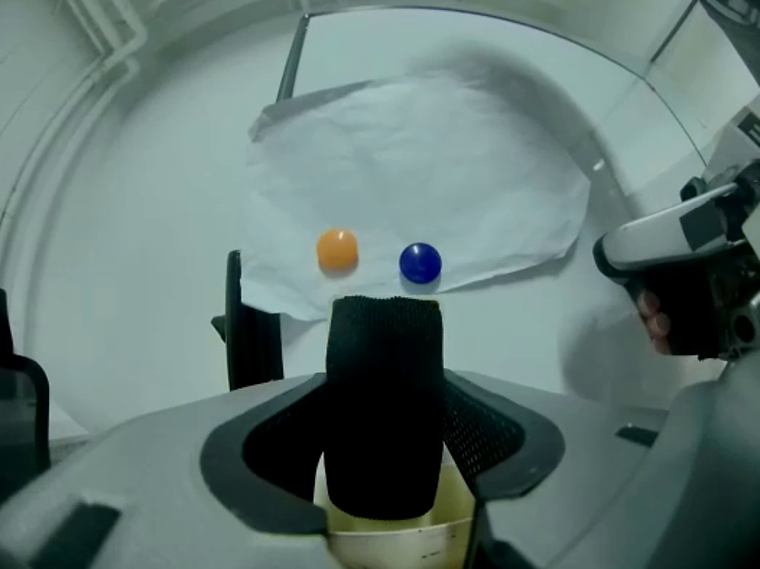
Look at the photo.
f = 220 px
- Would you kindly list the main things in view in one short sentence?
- I can see two small round objects, one orange and one blue, a crumpled white sheet, a dark object by the gripper, and some pipes on the left.
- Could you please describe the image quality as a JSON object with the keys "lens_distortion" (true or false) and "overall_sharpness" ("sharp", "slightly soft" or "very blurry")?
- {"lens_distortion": true, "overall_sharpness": "slightly soft"}
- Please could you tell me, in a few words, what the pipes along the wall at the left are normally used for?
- Carrying water or other fluids
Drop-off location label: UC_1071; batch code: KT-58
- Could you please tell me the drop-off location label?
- The drop-off location label is UC_1071.
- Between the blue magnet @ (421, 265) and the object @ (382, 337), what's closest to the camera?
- The object @ (382, 337).
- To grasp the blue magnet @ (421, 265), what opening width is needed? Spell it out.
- Three centimetres.
